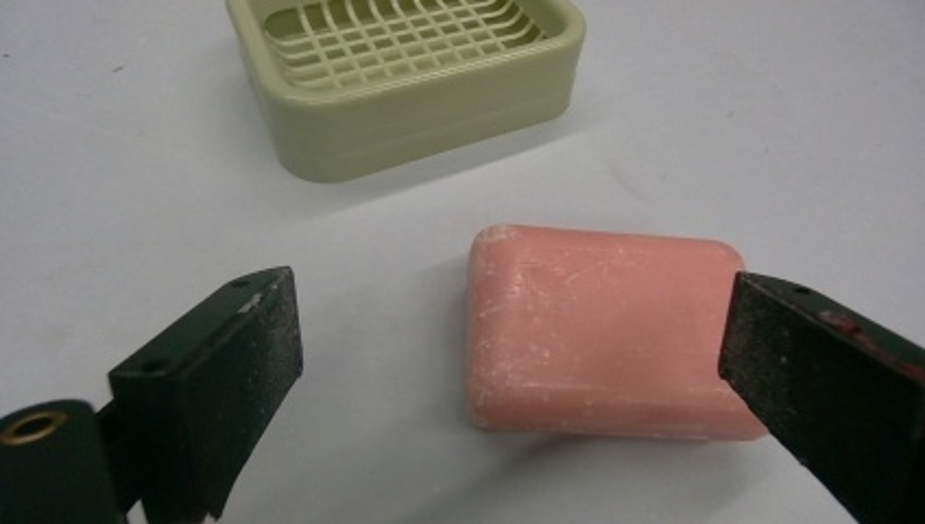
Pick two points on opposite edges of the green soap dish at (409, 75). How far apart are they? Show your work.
Real size: about 11.4 cm
Edges: (256, 91), (570, 91)
Apparent size = 570 - 256 = 314 px
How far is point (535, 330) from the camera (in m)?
0.111
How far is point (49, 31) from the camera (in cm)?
19.9
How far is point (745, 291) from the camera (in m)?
0.085
